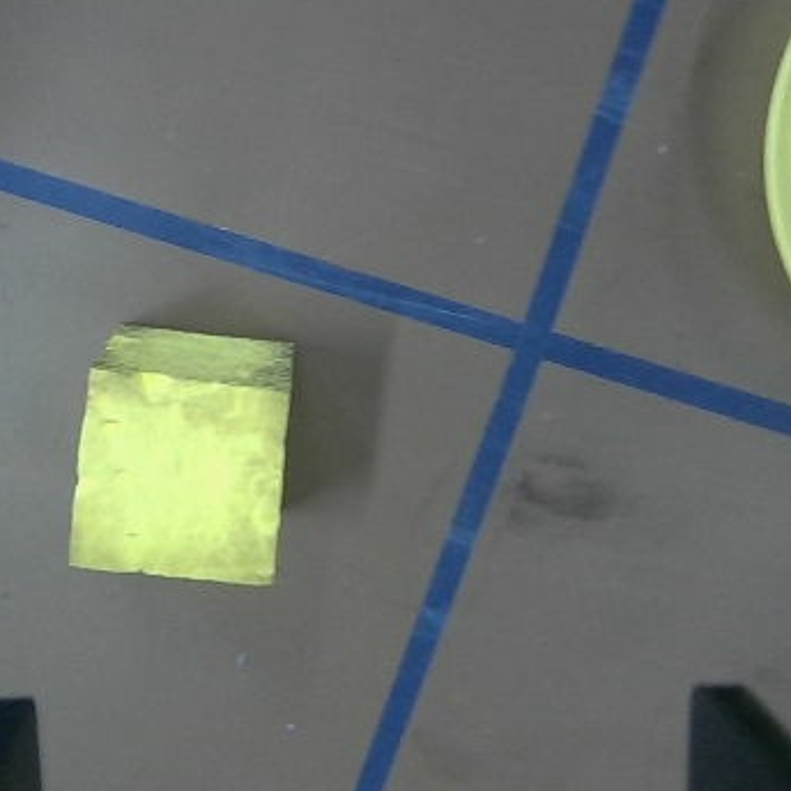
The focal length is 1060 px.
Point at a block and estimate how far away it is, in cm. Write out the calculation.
Location: (182, 447)
Edge pixels: (81, 444), (283, 463)
Apparent size = sqrt((283 - 81)**2 + (463 - 444)**2) = 203 px
Real size ~ 5.7 cm
Distance = focal length * real size / apparent size = 1060 * 5.7 / 203 = 29.8 cm
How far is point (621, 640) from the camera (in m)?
0.367
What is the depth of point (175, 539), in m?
0.301
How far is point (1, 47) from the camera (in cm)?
33.9
